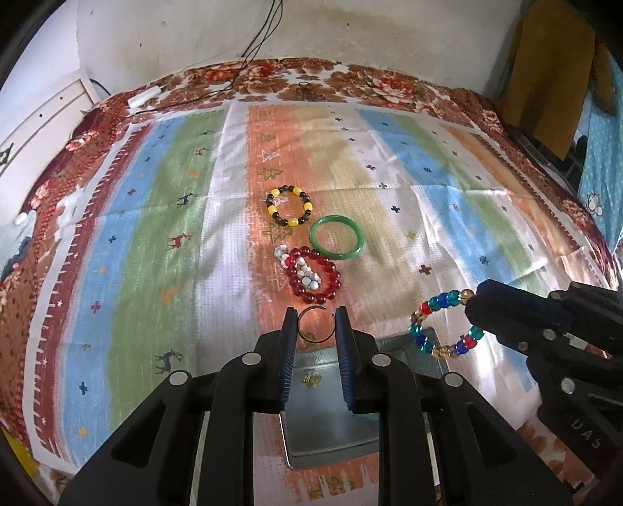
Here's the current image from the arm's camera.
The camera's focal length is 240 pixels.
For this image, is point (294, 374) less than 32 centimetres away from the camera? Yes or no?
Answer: Yes
